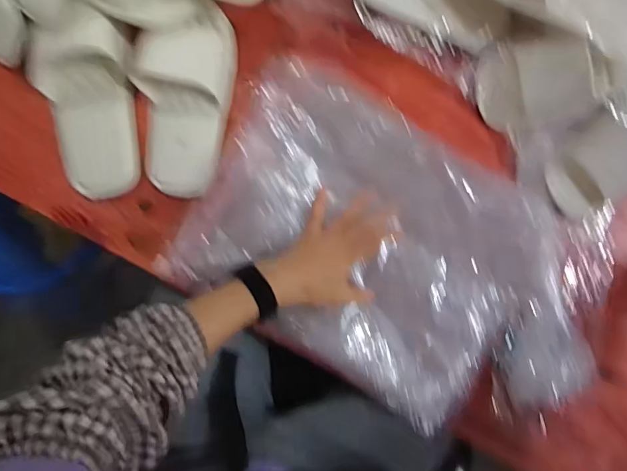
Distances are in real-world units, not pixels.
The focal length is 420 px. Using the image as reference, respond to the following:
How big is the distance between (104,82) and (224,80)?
5.64 inches

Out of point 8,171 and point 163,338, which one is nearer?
point 163,338

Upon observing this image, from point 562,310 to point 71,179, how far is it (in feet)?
2.035

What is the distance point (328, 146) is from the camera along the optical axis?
0.503m

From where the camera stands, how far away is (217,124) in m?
0.533

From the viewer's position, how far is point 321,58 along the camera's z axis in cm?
53.8

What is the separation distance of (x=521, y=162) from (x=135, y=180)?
0.478 metres

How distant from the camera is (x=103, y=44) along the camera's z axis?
51.8 cm

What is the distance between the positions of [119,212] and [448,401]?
0.462 m

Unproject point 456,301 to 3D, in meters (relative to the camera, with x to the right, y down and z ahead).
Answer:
(0.176, 0.081, 0.504)

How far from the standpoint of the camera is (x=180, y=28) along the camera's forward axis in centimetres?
52.2

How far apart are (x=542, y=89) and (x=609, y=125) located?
0.084 metres

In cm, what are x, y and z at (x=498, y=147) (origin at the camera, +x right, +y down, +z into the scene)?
(23.1, -10.9, 50.7)

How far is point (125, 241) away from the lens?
548 mm

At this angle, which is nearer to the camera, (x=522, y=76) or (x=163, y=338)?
(x=163, y=338)

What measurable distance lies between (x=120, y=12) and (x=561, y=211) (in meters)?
0.573

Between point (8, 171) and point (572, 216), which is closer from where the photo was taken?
point (572, 216)

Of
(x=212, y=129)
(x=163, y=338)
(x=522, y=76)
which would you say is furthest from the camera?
(x=212, y=129)

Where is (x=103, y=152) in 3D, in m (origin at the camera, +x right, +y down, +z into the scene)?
(-0.257, -0.103, 0.545)

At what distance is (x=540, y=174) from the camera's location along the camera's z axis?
19.30 inches

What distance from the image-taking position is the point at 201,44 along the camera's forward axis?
524 millimetres

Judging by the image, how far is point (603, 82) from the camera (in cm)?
46.9

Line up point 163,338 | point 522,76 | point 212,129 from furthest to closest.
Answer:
1. point 212,129
2. point 522,76
3. point 163,338
